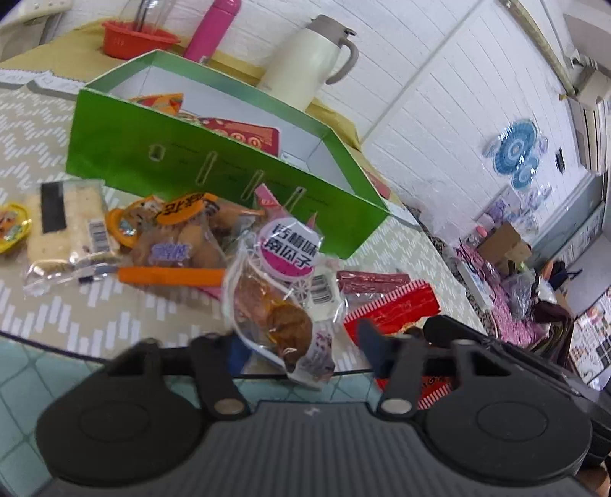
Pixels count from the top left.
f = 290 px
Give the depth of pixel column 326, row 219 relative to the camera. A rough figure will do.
approximately 0.25 m
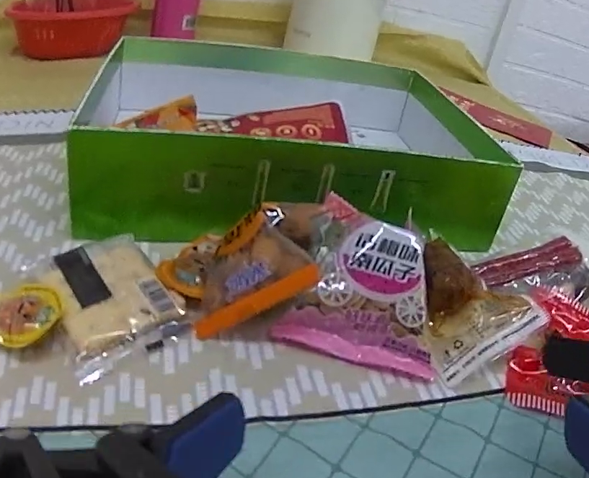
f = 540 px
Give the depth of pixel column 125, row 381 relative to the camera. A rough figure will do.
approximately 0.22 m
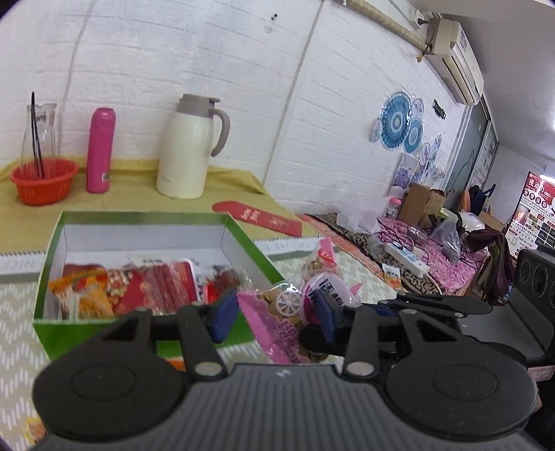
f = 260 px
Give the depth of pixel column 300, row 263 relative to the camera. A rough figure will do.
approximately 0.50 m
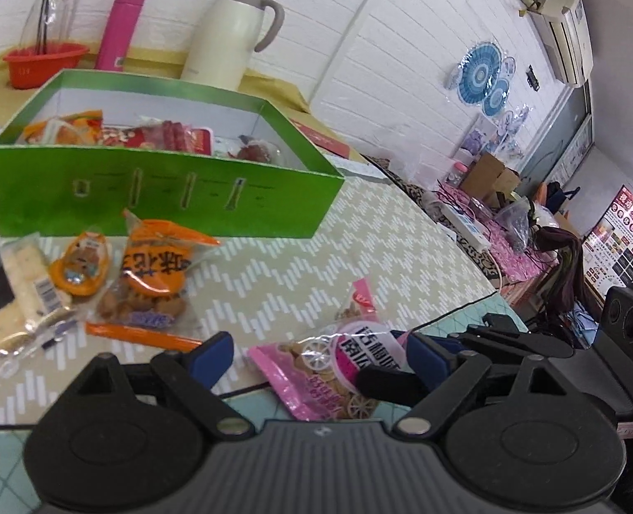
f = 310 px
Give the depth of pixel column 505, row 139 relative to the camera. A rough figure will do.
approximately 1.46 m
